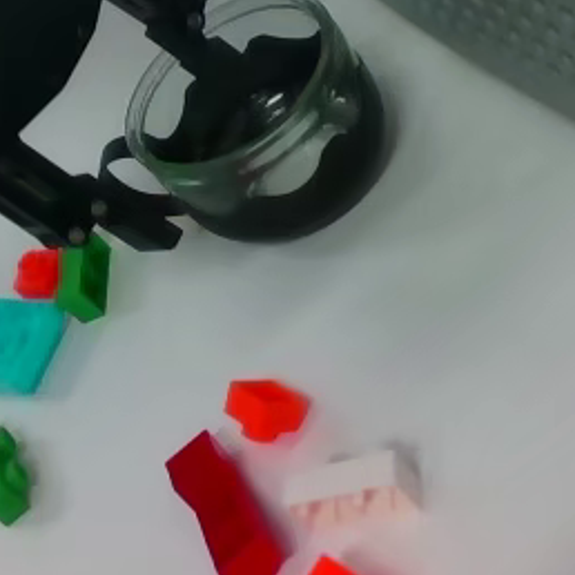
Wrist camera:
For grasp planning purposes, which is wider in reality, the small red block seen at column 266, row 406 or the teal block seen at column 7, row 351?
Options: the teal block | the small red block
the teal block
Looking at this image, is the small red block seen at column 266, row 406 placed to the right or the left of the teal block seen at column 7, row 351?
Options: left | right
right
